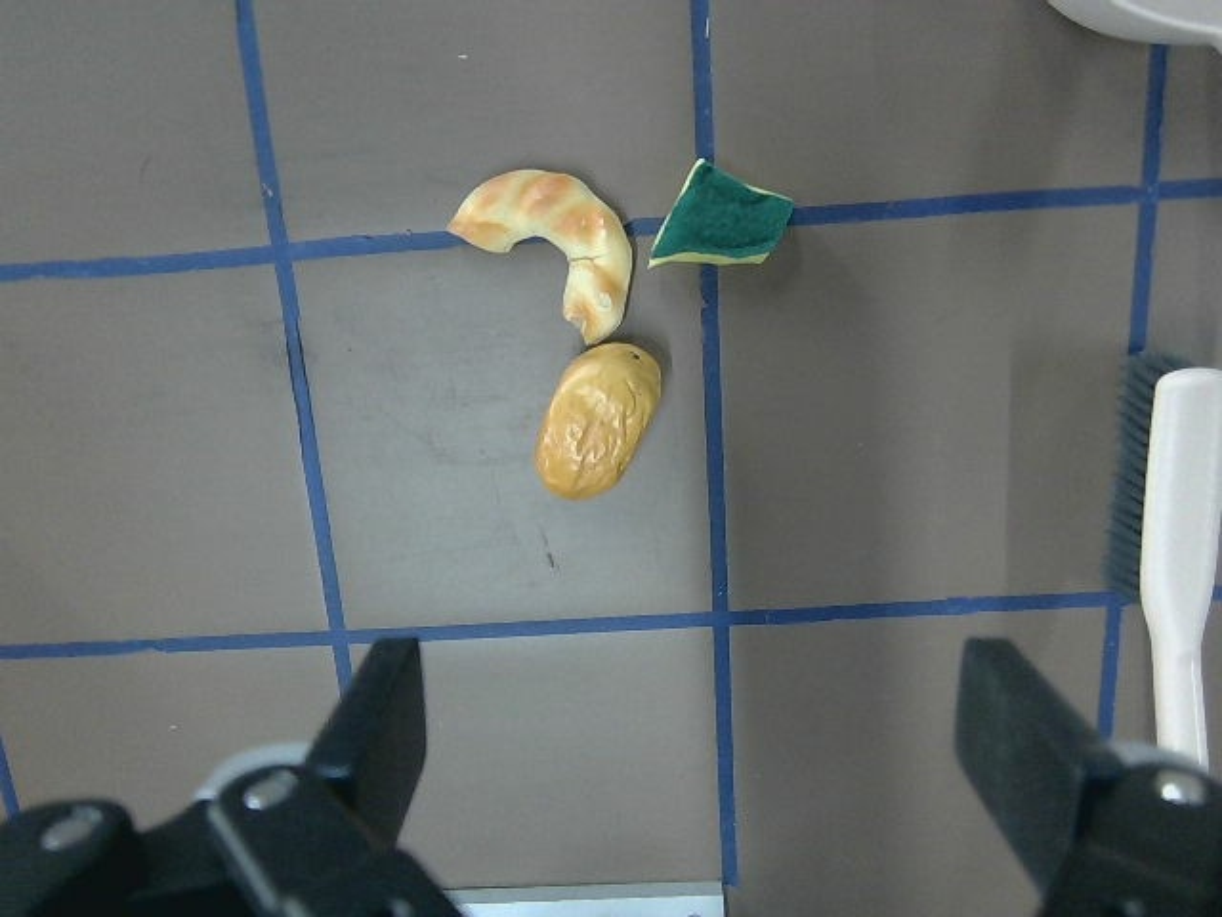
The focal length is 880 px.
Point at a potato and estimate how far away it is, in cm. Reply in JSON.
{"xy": [608, 392], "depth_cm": 45.5}
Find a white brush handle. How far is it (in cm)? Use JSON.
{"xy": [1180, 514], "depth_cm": 46.0}
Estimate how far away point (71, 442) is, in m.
0.524
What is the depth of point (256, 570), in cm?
53.4
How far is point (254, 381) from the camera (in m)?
0.515
